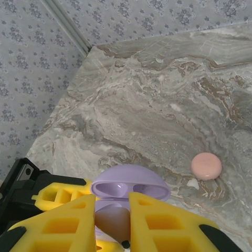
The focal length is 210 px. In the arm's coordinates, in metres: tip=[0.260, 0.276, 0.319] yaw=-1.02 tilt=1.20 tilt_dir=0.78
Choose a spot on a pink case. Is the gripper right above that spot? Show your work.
Pink case: pixel (206, 166)
Spot straight below the gripper: (112, 203)
Gap right in the picture ≈ 0.030 m
Gap up in the picture ≈ 0.134 m
Picture right, in the arm's axes = (cos(yaw), sin(yaw)) = (cos(-1.02), sin(-1.02)) = (0.523, -0.852)
Picture up, in the arm's axes = (-sin(yaw), cos(yaw)) = (0.852, 0.523)
Move = gap right × picture right + gap up × picture up = 0.030 × (0.523, -0.852) + 0.134 × (0.852, 0.523) = (0.130, 0.045) m
New position = tip + move = (0.260, 0.276) + (0.130, 0.045) = (0.390, 0.321) m
Length of the move = √(0.130² + 0.045²) = 0.138 m
Lined up (within 0.02 m)? 0.138 ≥ 0.02, so no
